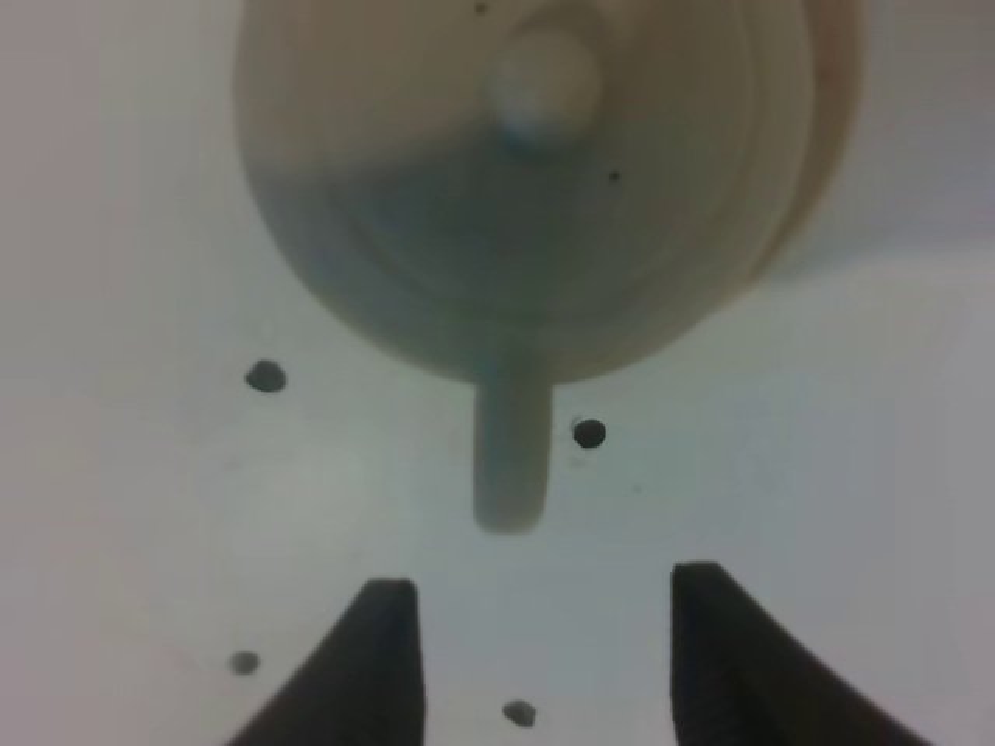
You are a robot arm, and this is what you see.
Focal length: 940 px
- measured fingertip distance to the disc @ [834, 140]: 12.4cm
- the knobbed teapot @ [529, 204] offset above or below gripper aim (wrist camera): 3.2cm up
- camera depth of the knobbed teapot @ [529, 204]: 19.2cm
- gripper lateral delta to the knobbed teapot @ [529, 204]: 0.6cm right
